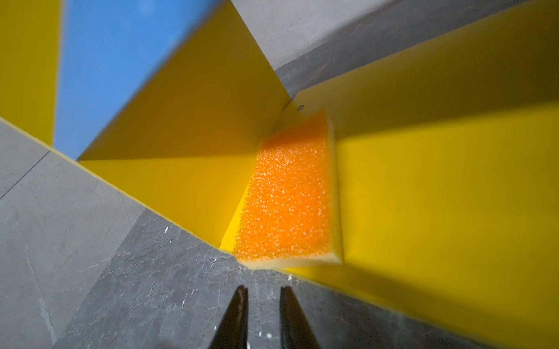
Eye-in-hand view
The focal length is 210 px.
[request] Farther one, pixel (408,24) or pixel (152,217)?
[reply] pixel (152,217)
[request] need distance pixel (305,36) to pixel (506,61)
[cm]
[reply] 30.3
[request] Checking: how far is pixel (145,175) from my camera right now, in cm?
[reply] 14.3
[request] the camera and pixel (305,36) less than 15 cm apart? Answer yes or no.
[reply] No
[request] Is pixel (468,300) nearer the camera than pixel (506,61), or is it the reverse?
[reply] pixel (468,300)
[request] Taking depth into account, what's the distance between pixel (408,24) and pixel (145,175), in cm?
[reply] 29.9
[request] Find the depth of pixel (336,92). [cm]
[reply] 22.5
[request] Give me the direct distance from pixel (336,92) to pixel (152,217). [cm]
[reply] 34.5
